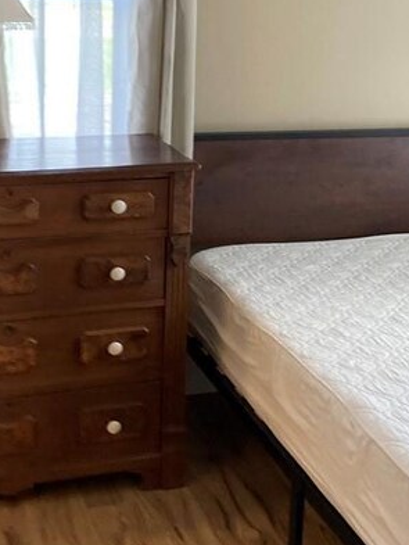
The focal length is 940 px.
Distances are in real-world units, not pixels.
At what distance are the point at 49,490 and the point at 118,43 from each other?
50.6 inches

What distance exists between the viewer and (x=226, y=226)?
2.99 metres

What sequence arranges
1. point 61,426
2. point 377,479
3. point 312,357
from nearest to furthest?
point 377,479, point 312,357, point 61,426

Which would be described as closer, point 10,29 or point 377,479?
point 377,479

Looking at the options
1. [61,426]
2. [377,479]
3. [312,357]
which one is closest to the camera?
[377,479]

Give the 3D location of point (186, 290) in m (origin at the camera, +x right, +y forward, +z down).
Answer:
(-0.05, 2.54, 0.05)

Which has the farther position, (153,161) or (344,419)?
(153,161)

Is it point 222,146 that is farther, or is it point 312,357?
point 222,146

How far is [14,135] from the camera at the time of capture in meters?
2.73

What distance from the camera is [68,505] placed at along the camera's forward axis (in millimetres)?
2591

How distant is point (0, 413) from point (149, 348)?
0.41m

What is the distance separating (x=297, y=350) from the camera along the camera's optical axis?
7.13 feet

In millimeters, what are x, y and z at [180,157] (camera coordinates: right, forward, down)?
(-62, 2477, -304)

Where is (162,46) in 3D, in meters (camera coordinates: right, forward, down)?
(-0.12, 2.71, -0.66)

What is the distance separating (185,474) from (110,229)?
77 cm

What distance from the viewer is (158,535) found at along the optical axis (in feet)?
8.15

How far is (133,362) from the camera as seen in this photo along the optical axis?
2.55 metres

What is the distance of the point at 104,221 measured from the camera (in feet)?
7.89

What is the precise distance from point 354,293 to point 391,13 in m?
1.07

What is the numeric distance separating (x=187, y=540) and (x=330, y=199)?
119 centimetres

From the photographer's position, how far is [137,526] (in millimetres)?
2520

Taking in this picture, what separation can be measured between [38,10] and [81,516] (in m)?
1.40

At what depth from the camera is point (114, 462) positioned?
2617 millimetres
